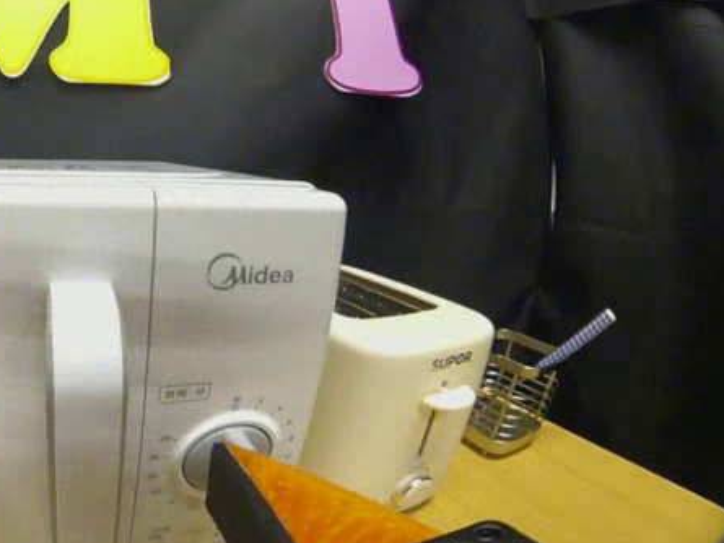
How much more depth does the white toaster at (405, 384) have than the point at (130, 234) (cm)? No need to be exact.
Close to 14 centimetres.

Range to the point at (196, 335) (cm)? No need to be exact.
Looks like 16 centimetres.

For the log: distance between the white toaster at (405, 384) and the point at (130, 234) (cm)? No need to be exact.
I get 18 centimetres.

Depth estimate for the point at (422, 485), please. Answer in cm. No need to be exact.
Looks like 32 centimetres.

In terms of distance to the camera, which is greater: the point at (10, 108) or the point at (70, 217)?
Farther: the point at (10, 108)

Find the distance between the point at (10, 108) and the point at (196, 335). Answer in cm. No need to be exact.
Roughly 48 centimetres in a straight line.

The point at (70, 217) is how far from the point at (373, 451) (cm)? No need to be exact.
About 22 centimetres, straight-line.

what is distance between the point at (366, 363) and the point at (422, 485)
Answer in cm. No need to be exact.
About 12 centimetres, straight-line.

